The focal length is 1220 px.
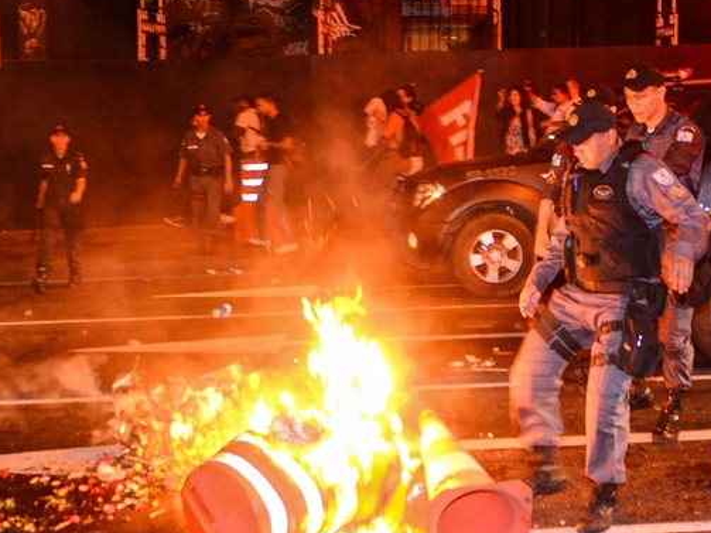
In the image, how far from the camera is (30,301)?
12756 millimetres

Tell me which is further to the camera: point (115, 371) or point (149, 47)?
point (149, 47)

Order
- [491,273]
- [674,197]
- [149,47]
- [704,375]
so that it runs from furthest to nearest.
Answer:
[149,47] → [491,273] → [704,375] → [674,197]

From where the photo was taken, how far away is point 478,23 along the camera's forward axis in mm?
23301

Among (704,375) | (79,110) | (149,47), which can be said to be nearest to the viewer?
(704,375)

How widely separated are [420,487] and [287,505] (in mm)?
779

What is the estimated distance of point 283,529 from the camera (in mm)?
4898

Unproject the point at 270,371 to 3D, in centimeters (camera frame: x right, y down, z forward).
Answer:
(-49, 61, 713)

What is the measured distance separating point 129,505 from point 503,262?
6646 mm

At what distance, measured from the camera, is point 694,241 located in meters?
5.54

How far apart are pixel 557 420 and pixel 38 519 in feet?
8.41

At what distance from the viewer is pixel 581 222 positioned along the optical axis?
19.1 ft

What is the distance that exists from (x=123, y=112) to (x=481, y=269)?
8.41 metres

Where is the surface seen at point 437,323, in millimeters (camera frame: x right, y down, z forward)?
(719, 496, 10720)

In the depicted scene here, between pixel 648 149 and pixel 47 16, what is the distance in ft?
56.4

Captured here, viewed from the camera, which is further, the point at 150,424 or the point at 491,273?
the point at 491,273

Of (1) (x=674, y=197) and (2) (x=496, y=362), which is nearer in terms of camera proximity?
(1) (x=674, y=197)

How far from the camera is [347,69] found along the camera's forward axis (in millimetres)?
18240

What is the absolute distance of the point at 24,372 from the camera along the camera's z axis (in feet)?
30.2

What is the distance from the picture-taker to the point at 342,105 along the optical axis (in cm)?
1834

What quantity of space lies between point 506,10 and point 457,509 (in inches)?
749

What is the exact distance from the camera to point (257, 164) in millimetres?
15547

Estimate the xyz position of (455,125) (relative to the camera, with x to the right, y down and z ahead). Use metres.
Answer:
(1.49, -2.10, 18.22)
